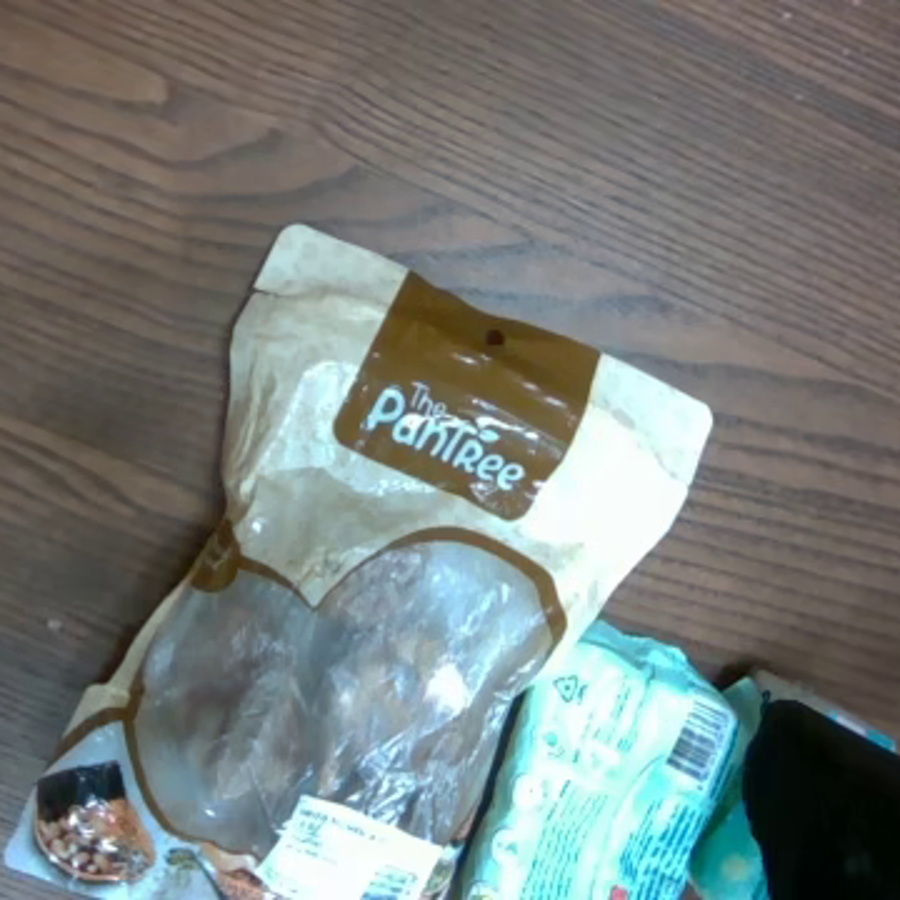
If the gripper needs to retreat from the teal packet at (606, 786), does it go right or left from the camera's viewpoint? left
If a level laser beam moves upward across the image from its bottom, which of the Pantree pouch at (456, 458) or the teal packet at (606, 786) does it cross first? the teal packet
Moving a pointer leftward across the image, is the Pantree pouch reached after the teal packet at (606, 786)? yes
